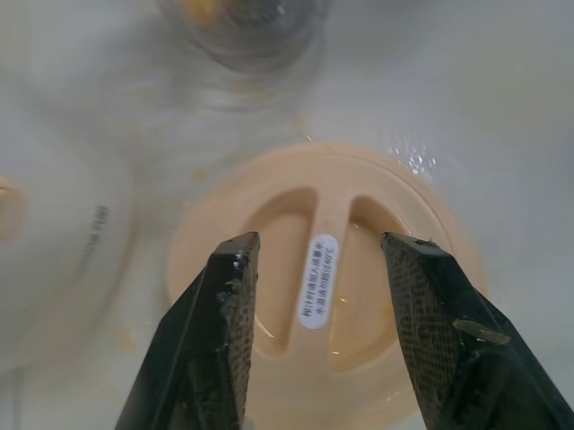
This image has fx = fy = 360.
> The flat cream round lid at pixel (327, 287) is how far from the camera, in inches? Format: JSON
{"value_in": 5.3}
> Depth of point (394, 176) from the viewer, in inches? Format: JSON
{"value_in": 6.1}
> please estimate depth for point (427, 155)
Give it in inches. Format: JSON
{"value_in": 6.4}
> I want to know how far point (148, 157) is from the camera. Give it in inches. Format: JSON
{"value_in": 7.2}
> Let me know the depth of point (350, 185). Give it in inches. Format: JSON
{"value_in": 5.9}
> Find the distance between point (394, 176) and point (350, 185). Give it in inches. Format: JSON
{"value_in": 0.8}
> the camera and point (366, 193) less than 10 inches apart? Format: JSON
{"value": true}
